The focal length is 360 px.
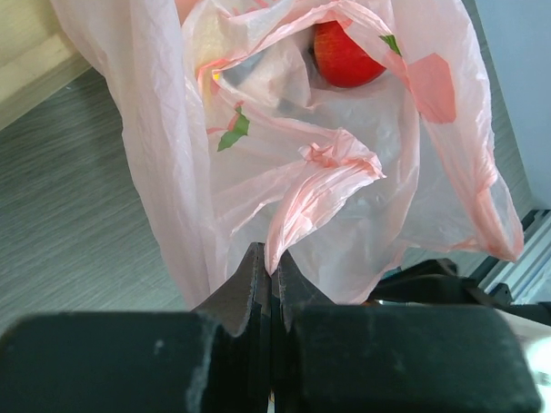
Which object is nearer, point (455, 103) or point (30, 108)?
point (455, 103)

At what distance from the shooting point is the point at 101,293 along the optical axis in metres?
0.298

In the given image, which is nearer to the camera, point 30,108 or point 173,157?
point 173,157

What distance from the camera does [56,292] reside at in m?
0.282

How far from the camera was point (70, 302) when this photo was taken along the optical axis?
287mm

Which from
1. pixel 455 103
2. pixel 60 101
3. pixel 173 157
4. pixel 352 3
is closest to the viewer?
pixel 173 157

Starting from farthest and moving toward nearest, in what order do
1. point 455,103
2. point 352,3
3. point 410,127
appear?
point 410,127, point 352,3, point 455,103

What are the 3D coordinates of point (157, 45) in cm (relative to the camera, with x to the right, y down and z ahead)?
(-5.6, -7.6, 16.9)

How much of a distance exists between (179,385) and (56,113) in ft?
1.036

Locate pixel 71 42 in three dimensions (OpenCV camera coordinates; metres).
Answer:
(-0.139, -0.112, 0.242)

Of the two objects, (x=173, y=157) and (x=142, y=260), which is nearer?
(x=173, y=157)

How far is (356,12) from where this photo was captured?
0.848 ft

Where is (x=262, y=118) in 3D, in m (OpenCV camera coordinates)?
(-0.011, -0.076, 0.307)

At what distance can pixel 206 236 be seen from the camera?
0.577ft

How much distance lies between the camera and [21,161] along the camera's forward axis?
272 millimetres

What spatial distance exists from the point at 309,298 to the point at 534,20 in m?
0.672

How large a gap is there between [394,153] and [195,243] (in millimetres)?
214

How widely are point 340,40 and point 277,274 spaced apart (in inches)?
10.96

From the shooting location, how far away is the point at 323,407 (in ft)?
0.095

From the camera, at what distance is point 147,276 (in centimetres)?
31.6

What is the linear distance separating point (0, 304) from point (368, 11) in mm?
347

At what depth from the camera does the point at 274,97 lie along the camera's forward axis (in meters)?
0.335

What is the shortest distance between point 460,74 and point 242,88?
17.9 cm
